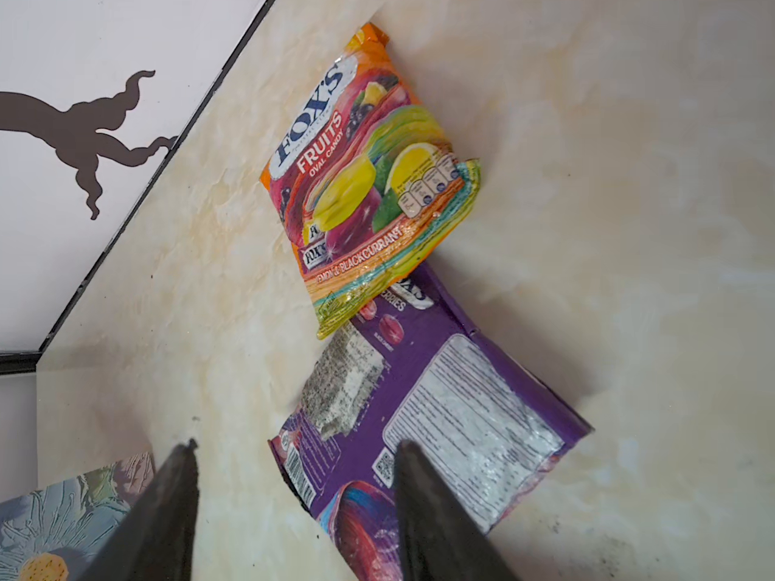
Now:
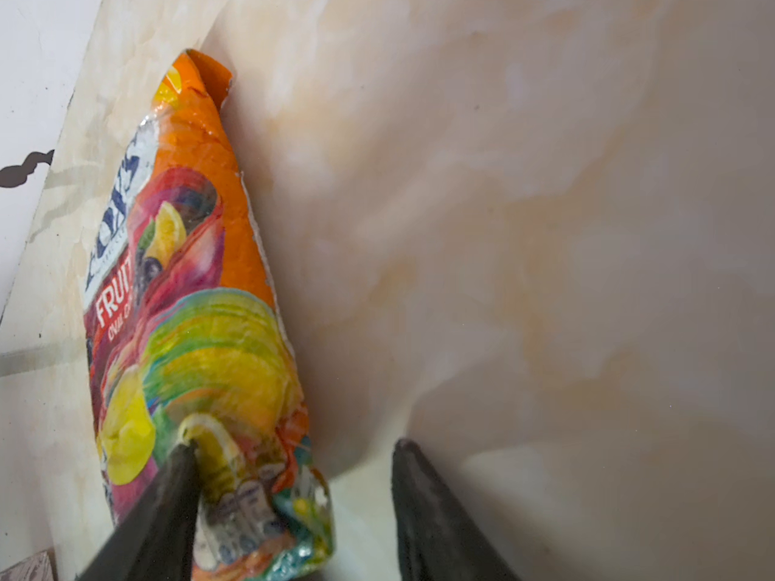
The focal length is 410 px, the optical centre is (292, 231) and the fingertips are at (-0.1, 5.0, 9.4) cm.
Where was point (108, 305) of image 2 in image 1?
[310, 158]
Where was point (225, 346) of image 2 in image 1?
[422, 121]
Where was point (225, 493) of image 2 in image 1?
[427, 171]
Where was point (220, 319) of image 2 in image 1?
[416, 113]
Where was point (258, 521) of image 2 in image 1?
[448, 171]
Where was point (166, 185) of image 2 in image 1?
[369, 75]
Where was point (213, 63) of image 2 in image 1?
[380, 31]
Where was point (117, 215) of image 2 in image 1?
[314, 112]
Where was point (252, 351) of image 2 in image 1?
[433, 123]
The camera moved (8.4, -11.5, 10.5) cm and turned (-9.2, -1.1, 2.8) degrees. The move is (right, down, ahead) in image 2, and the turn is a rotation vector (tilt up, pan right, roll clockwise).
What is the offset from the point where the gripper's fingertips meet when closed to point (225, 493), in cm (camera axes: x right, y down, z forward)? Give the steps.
In image 1: (427, 171)
Lens distortion: small
Without the rotation = (427, 171) rotated by (9.2, 1.1, -2.8) degrees = (436, 94)
Disparity in y = 94 - 493 = -399 px
Pixels from centre = 94 - 231 = -137 px
Depth = (focal length * move down - pixels from centre * move ahead) / disparity = (410 * (-11.5) - (-137) * 10.5) / (-399) = (-4715 - (-1438.5)) / (-399) = -3276.5 / (-399) = 8.2 cm
Right of the camera: about -1.3 cm
Down from the camera: about 4.9 cm
From the fingertips = (right, down, depth) - fingertips = (-1.3, 4.9, 8.2) - (-0.1, 5.0, 9.4) = (-1.2, -0.1, -1.2) cm
Between the fingers? yes
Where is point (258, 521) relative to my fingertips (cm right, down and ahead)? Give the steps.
In image 1: (448, 171)
Lens distortion: small
Without the rotation = (448, 171) rotated by (9.2, 1.1, -2.8) degrees = (459, 93)
Disparity in y = 93 - 521 = -428 px
Pixels from centre = 93 - 231 = -138 px
Depth = (focal length * move down - pixels from centre * move ahead) / disparity = (410 * (-11.5) - (-138) * 10.5) / (-428) = (-4715 - (-1449)) / (-428) = -3266 / (-428) = 7.6 cm
Right of the camera: about -0.6 cm
Down from the camera: about 5.1 cm
From the fingertips = (right, down, depth) - fingertips = (-0.6, 5.1, 7.6) - (-0.1, 5.0, 9.4) = (-0.5, 0.1, -1.8) cm
Between the fingers? yes
